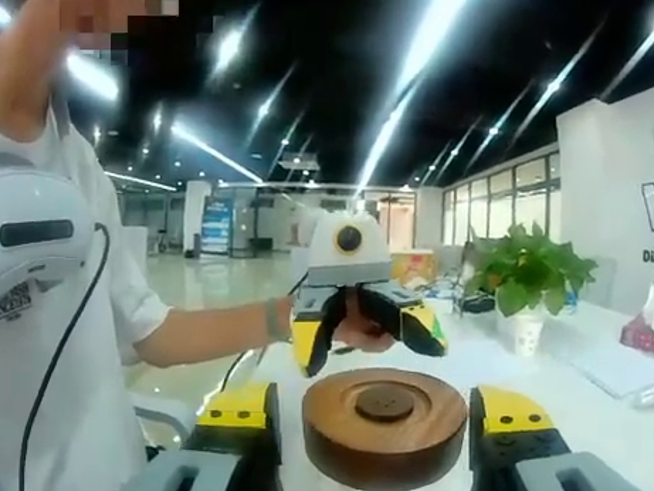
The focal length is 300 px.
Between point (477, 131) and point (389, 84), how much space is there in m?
1.757

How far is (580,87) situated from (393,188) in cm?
381.2

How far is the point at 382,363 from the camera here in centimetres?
55.3

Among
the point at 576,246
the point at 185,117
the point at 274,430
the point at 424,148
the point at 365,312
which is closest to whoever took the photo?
the point at 274,430

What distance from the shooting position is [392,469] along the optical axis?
87mm

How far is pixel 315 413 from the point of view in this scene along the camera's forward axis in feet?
0.359

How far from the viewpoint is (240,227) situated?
5.820 meters

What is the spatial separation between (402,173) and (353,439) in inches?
223.31

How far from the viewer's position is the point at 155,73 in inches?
111.15

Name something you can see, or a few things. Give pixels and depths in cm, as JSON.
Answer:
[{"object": "lid", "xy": [385, 423], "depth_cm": 10.2}, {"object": "potted plant", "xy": [529, 267], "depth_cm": 61.2}]

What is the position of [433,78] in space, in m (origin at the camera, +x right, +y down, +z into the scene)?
(1.136, -1.920, 2.918)

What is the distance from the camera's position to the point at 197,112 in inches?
156.92

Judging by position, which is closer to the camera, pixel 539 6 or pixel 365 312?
pixel 365 312

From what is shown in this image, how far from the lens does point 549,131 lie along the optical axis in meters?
3.222

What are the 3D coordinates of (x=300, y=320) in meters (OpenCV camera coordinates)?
(-0.020, 0.051, 0.206)

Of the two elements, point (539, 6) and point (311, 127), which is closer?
point (539, 6)

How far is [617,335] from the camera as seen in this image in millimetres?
510

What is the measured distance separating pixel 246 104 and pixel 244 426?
4.391m
